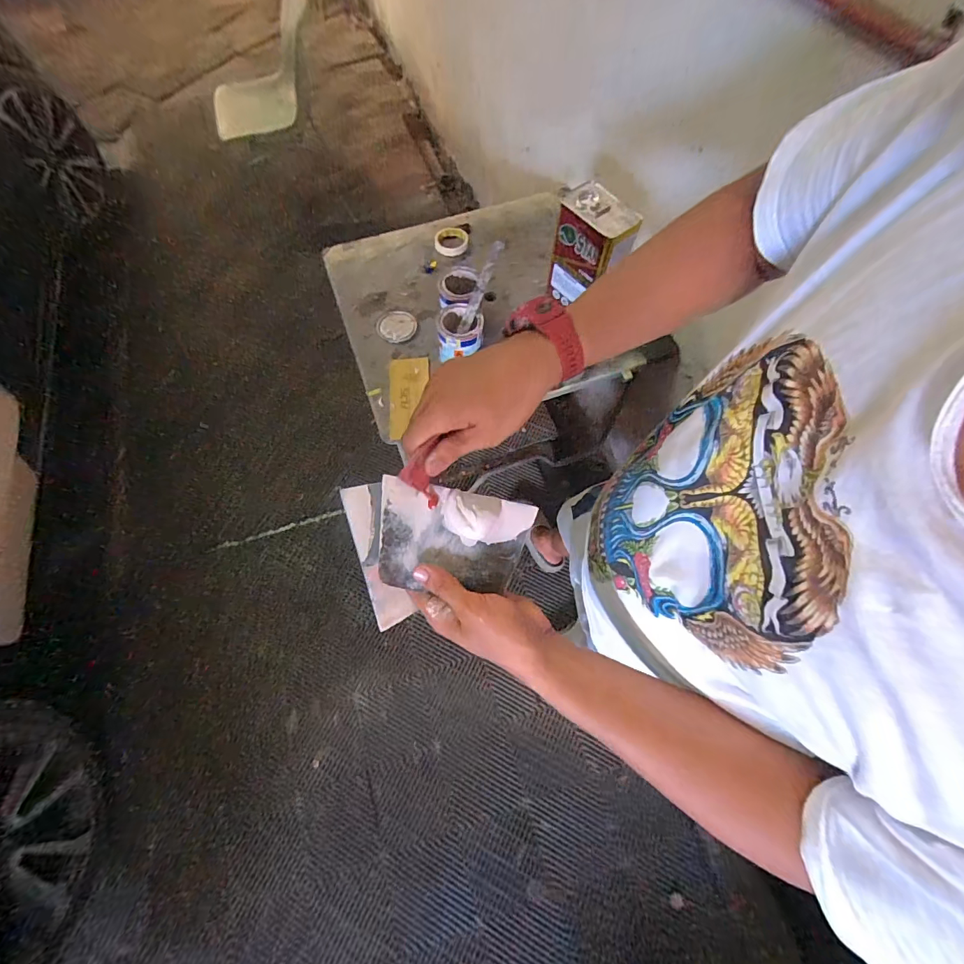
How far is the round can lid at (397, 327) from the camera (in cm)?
111.2
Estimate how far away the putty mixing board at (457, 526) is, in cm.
39.0
